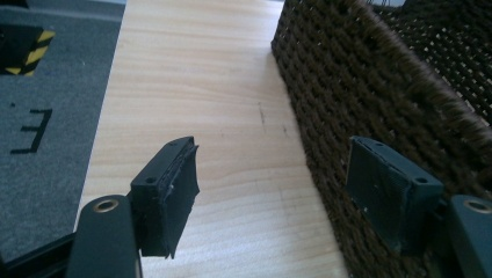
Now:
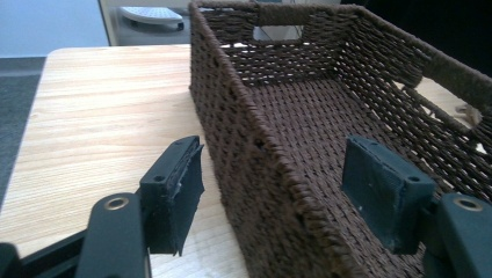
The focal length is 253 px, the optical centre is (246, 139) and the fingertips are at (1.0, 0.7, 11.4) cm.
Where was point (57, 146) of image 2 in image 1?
[143, 78]
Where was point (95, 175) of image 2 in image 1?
[181, 113]
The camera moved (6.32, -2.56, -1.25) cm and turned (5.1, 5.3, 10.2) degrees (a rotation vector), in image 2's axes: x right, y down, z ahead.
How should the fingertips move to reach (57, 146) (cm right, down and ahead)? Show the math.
Same point in image 1: (143, 78)
Lens distortion: small
Without the rotation = (143, 78) rotated by (-5.1, -5.3, -10.2) degrees = (109, 121)
Shift in x = 109 - 57 = 52 px
Pixels from centre = 109 - 246 = -137 px
Depth = (focal length * move right - pixels from centre * move ahead) / shift = (253 * 6.32 - (-137) * (-1.25)) / 52 = (1598.96 - 171.25) / 52 = 1427.71 / 52 = 27.5 cm
Right of the camera: about -20.8 cm
Down from the camera: about 0.8 cm
From the fingertips = (right, down, depth) - fingertips = (-20.8, 0.8, 27.5) - (1.0, 0.7, 11.4) = (-21.8, 0.1, 16.1) cm
Would closing now pinch that exact spot? no
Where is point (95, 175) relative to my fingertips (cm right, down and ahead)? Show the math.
Same point in image 1: (181, 113)
Lens distortion: small
Without the rotation = (181, 113) rotated by (-5.1, -5.3, -10.2) degrees = (154, 149)
Shift in x = 154 - 95 = 59 px
Pixels from centre = 154 - 246 = -92 px
Depth = (focal length * move right - pixels from centre * move ahead) / shift = (253 * 6.32 - (-92) * (-1.25)) / 59 = (1598.96 - 115) / 59 = 1483.96 / 59 = 25.2 cm
Right of the camera: about -15.2 cm
Down from the camera: about 3.7 cm
From the fingertips = (right, down, depth) - fingertips = (-15.2, 3.7, 25.2) - (1.0, 0.7, 11.4) = (-16.2, 3.0, 13.8) cm
Would closing now pinch that exact spot? no
